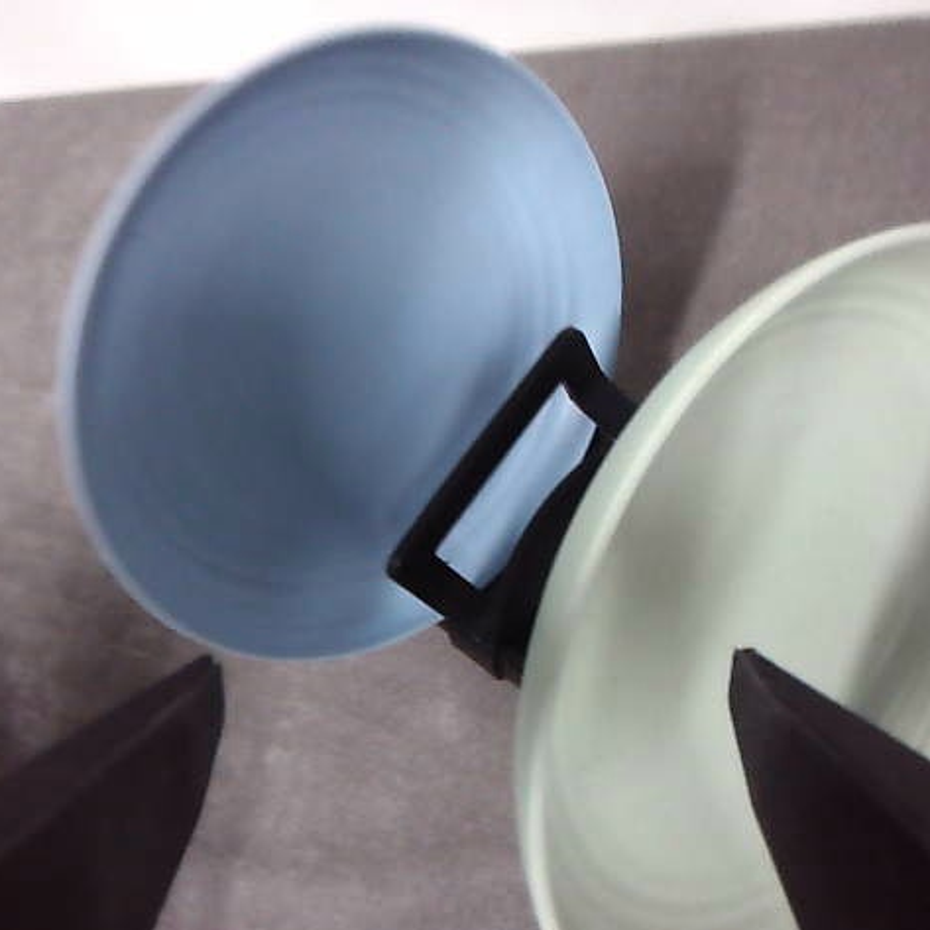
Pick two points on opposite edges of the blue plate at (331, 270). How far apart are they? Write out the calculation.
Physical size ≈ 18.9 cm
Edge pixels: (138, 601), (514, 63)
Size in pixels = sqrt((514 - 138)^2 + (601 - 63)^2) = 656 px
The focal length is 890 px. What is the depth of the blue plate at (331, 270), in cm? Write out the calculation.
Distance from the camera = focal length * physical size / size in pixels = 890 * 18.9 / 656 = 25.6 cm
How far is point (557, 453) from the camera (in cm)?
34.2
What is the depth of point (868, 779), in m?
0.090
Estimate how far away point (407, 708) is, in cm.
34.7
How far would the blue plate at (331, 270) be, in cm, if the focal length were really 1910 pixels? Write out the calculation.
Distance from the camera = focal length * physical size / size in pixels = 1910 * 18.9 / 656 = 55.0 cm
